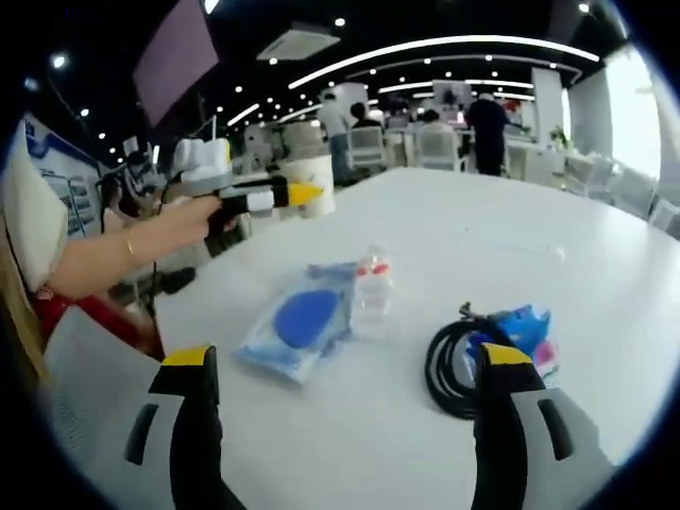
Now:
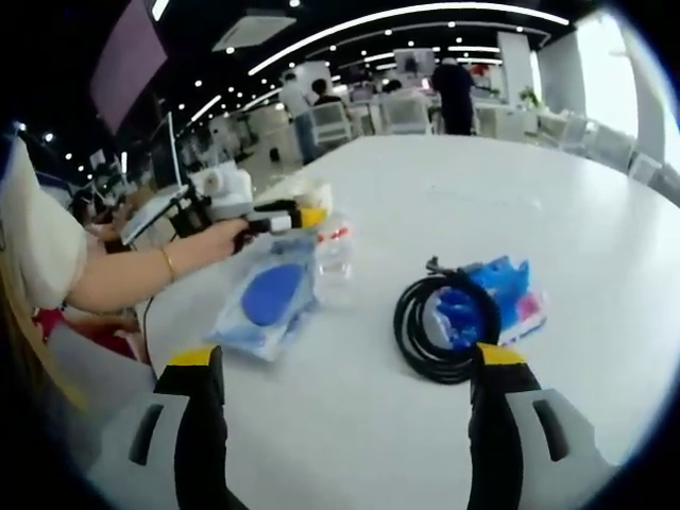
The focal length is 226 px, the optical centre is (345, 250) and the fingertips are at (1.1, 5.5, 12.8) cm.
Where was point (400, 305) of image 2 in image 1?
[432, 345]
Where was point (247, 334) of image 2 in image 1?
[279, 353]
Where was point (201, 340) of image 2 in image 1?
[229, 352]
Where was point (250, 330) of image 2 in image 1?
[282, 351]
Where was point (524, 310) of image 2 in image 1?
[540, 357]
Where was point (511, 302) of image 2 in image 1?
[530, 349]
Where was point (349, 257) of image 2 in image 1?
[388, 294]
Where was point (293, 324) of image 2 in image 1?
[327, 351]
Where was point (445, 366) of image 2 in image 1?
[468, 403]
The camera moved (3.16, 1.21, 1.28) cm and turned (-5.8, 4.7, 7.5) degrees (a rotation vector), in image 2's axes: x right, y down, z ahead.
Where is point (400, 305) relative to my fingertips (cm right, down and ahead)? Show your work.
In image 1: (432, 345)
Lens distortion: too large to triangulate
Estimated depth ≈ 21.9 cm
Right of the camera ≈ 5.5 cm
Down from the camera ≈ 5.6 cm
Offset = (right, down, depth) - fingertips = (5.5, 5.6, 21.9) - (1.1, 5.5, 12.8) = (4.4, 0.1, 9.1) cm
Between the fingers? no
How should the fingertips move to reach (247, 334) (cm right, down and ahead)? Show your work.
In image 1: (279, 353)
Lens distortion: too large to triangulate
Estimated depth ≈ 22.7 cm
Right of the camera ≈ -11.2 cm
Down from the camera ≈ 9.5 cm
Offset = (right, down, depth) - fingertips = (-11.2, 9.5, 22.7) - (1.1, 5.5, 12.8) = (-12.3, 4.0, 9.9) cm
Between the fingers? no
